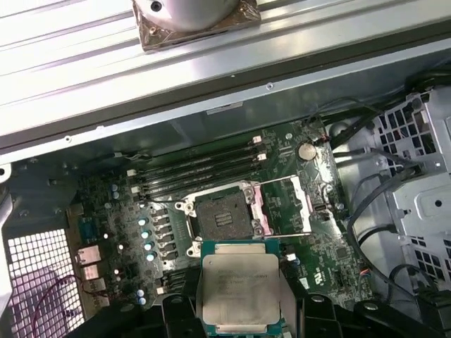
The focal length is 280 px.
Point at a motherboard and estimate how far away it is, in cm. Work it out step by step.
Pixel: (262, 184)
Opposite edges: (81, 269), (346, 209)
Apparent size = √((346 − 81)² + (269 − 209)²) = 272 px
Real size ≈ 30.1 cm
Distance from the camera = focal length × real size / apparent size = 280 × 30.1 / 272 = 31.0 cm
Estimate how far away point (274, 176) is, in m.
0.328
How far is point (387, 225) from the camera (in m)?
0.330
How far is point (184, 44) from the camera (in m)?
0.368
